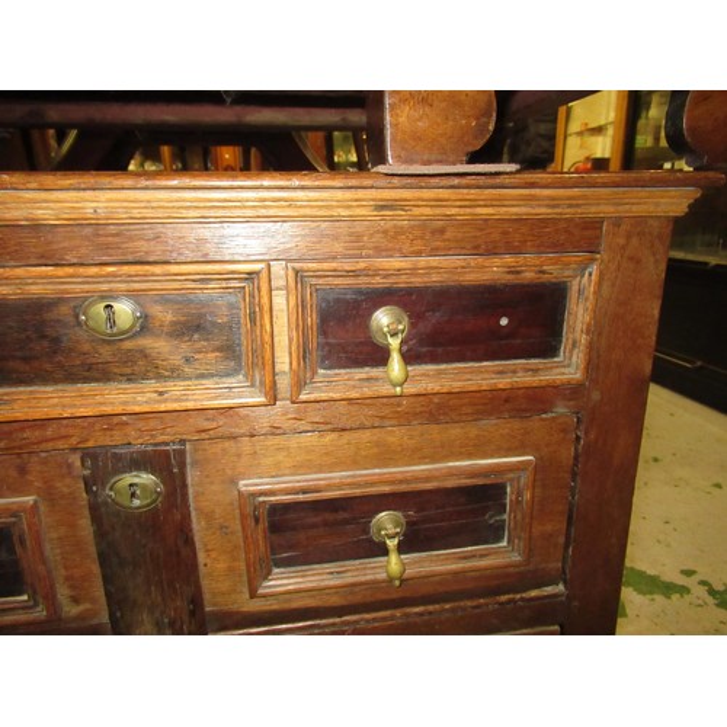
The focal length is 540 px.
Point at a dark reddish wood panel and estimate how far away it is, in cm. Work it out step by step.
Pixel: (445, 323)
Endpoints: (317, 329), (564, 317)
Size in pixels = √((564 - 317)² + (329 - 317)²) = 247 px
Physical size ≈ 21.0 cm
Depth = focal length × physical size / size in pixels = 540 × 21.0 / 247 = 45.9 cm
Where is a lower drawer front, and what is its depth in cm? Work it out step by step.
Pixel: (365, 476)
Endpoints: (199, 531), (569, 496)
Size in pixels = √((569 - 199)² + (531 - 496)²) = 372 px
Physical size ≈ 34.1 cm
Depth = focal length × physical size / size in pixels = 540 × 34.1 / 372 = 49.5 cm
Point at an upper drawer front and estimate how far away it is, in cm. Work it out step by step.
Pixel: (441, 324)
Endpoints: (292, 333), (589, 313)
Size in pixels = √((589 - 292)² + (333 - 313)²) = 298 px
Physical size ≈ 25.2 cm
Depth = focal length × physical size / size in pixels = 540 × 25.2 / 298 = 45.7 cm
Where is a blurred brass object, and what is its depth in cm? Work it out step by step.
Pixel: (390, 537)
Endpoints: (386, 512), (397, 586)
Size in pixels = √((397 - 386)² + (586 - 512)²) = 75 px
Physical size ≈ 6.9 cm
Depth = focal length × physical size / size in pixels = 540 × 6.9 / 75 = 49.7 cm
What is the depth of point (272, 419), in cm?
45.8
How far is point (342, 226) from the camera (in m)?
0.422
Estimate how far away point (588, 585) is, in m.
0.539
